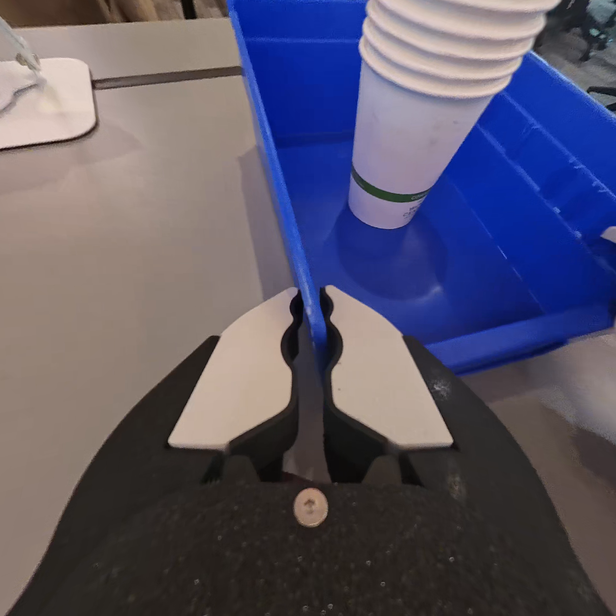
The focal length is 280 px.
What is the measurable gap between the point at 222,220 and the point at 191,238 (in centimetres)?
3.1

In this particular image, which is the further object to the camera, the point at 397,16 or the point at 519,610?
the point at 397,16

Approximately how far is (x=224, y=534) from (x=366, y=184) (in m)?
0.221

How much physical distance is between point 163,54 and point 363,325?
0.490 m

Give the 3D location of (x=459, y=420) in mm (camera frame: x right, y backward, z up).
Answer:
(36, -67, -27)

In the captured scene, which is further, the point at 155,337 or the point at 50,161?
the point at 50,161

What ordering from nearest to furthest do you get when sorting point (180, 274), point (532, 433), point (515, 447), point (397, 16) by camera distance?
point (515, 447)
point (397, 16)
point (532, 433)
point (180, 274)

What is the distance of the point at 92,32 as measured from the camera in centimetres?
39.8

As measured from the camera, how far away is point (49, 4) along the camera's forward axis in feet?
3.339

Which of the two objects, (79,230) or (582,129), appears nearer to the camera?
(582,129)

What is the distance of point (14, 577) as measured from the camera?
0.132 meters

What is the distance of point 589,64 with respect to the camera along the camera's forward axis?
2217mm

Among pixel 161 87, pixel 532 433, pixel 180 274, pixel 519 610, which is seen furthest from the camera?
pixel 161 87

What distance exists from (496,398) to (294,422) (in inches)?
6.79

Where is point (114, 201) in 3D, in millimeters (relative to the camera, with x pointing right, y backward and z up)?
(-167, -251, 92)

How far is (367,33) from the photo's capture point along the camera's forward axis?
149 mm

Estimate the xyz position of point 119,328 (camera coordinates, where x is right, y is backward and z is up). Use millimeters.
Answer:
(-127, -195, -14)

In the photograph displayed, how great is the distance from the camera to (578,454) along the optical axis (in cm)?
17.0

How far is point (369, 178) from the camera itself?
21.0 centimetres

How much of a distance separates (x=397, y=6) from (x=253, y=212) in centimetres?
16.3

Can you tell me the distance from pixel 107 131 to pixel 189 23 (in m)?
0.280

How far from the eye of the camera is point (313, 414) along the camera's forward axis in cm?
17.4

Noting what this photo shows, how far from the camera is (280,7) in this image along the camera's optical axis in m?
0.219
